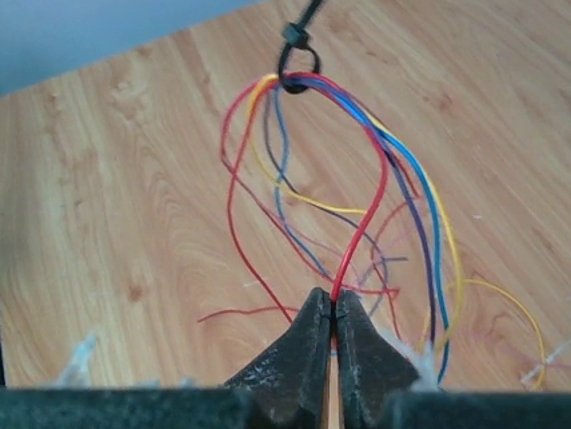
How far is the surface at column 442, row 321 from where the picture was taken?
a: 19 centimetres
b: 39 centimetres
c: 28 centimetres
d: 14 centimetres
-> b
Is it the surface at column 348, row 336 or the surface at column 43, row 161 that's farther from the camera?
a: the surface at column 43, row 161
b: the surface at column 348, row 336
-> a
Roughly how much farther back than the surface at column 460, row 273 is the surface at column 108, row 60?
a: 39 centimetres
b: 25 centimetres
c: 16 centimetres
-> b
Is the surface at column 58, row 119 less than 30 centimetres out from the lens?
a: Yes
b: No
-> b
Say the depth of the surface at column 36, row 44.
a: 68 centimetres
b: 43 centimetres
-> a
